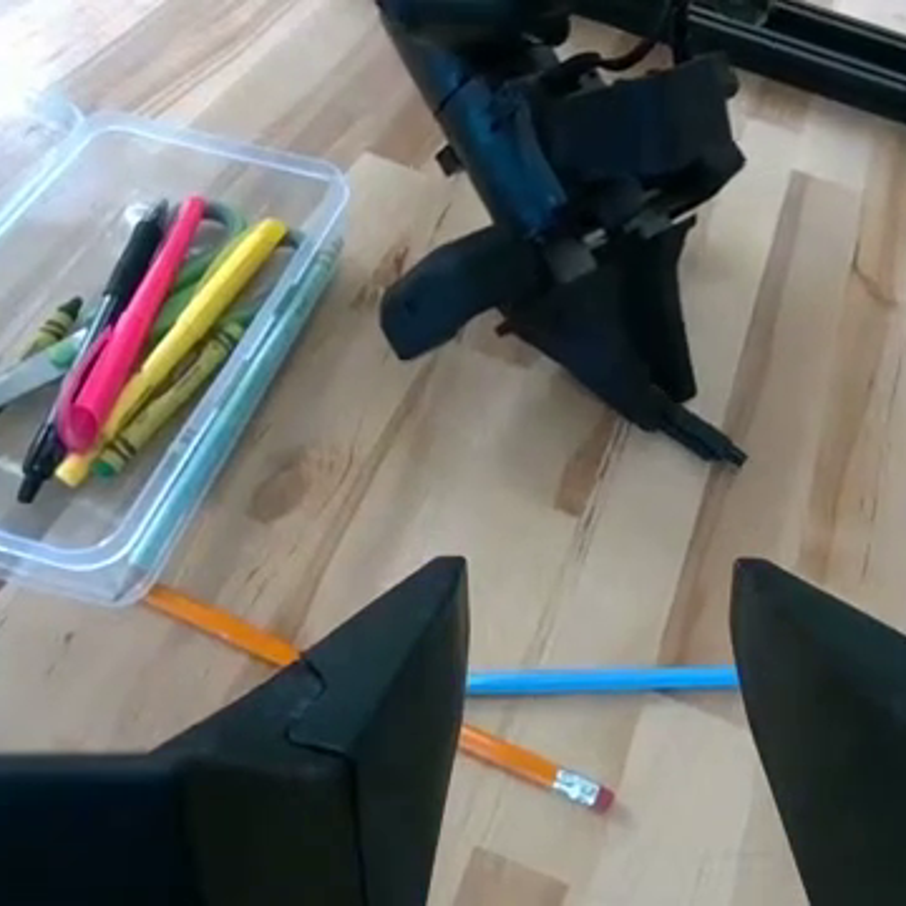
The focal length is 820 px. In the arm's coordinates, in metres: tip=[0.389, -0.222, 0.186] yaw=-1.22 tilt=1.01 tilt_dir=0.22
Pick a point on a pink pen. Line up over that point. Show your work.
Pink pen: at (132, 341)
Spot straight below the gripper: (460, 865)
Offset right in the picture ~ -0.141 m
Offset up in the picture ~ 0.176 m
Picture right, in the arm's axes = (cos(yaw), sin(yaw)) = (cos(-1.22), sin(-1.22)) = (0.344, -0.939)
Picture up, in the arm's axes = (-sin(yaw), cos(yaw)) = (0.939, 0.344)
Move = offset right * picture right + offset up * picture up = -0.141 * (0.344, -0.939) + 0.176 * (0.939, 0.344) = (0.117, 0.193) m
Target = tip + move = (0.389, -0.222) + (0.117, 0.193) = (0.506, -0.029) m
Length of the move = sqrt(0.117**2 + 0.193**2) = 0.226 m
Already lined up (within 0.02 m)? 0.226 >= 0.02, so no
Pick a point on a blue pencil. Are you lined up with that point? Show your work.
Blue pencil: at (605, 678)
Spot straight below the gripper: (460, 865)
Offset right in the picture ~ 0.047 m
Offset up in the picture ~ 0.061 m
Picture right, in the arm's axes = (cos(yaw), sin(yaw)) = (cos(-1.22), sin(-1.22)) = (0.344, -0.939)
Picture up, in the arm's axes = (-sin(yaw), cos(yaw)) = (0.939, 0.344)
Move = offset right * picture right + offset up * picture up = 0.047 * (0.344, -0.939) + 0.061 * (0.939, 0.344) = (0.073, -0.023) m
Target = tip + move = (0.389, -0.222) + (0.073, -0.023) = (0.462, -0.245) m
Length of the move = sqrt(0.073**2 + (-0.023)**2) = 0.077 m
Lined up (within 0.02 m)? 0.077 >= 0.02, so no
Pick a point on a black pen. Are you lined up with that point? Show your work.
Black pen: at (132, 260)
Spot straight below the gripper: (460, 865)
Offset right in the picture ~ -0.155 m
Offset up in the picture ~ 0.224 m
Picture right, in the arm's axes = (cos(yaw), sin(yaw)) = (cos(-1.22), sin(-1.22)) = (0.344, -0.939)
Picture up, in the arm's axes = (-sin(yaw), cos(yaw)) = (0.939, 0.344)
Move = offset right * picture right + offset up * picture up = -0.155 * (0.344, -0.939) + 0.224 * (0.939, 0.344) = (0.157, 0.223) m
Target = tip + move = (0.389, -0.222) + (0.157, 0.223) = (0.546, 0.001) m
Length of the move = sqrt(0.157**2 + 0.223**2) = 0.273 m
Lined up (within 0.02 m)? 0.273 >= 0.02, so no
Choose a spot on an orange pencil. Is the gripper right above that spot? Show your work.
Orange pencil: at (532, 766)
Spot straight below the gripper: (460, 865)
Offset right in the picture ~ 0.021 m
Offset up in the picture ~ 0.029 m
Picture right, in the arm's axes = (cos(yaw), sin(yaw)) = (cos(-1.22), sin(-1.22)) = (0.344, -0.939)
Picture up, in the arm's axes = (-sin(yaw), cos(yaw)) = (0.939, 0.344)
Move = offset right * picture right + offset up * picture up = 0.021 * (0.344, -0.939) + 0.029 * (0.939, 0.344) = (0.034, -0.010) m
Target = tip + move = (0.389, -0.222) + (0.034, -0.010) = (0.423, -0.232) m
Length of the move = sqrt(0.034**2 + (-0.010)**2) = 0.035 m
Lined up (within 0.02 m)? 0.035 >= 0.02, so no
